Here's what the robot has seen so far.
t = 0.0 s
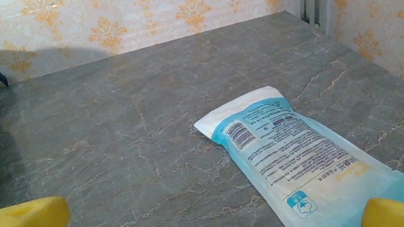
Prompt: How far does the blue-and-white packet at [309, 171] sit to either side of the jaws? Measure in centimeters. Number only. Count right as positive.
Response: +7.0

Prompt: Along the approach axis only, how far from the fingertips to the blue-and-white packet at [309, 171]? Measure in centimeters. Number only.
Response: 10.5

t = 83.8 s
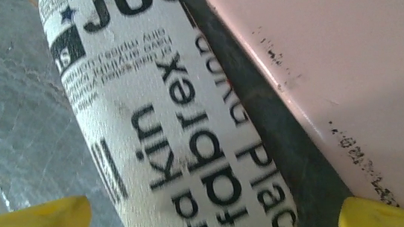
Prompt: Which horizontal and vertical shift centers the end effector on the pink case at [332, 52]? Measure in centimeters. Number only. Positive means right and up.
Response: [+3.7, +4.6]

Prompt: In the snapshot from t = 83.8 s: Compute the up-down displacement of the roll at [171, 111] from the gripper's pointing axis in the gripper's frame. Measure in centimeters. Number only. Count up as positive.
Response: +2.5

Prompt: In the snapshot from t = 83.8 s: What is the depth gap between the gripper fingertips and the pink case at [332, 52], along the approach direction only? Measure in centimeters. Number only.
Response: 2.2

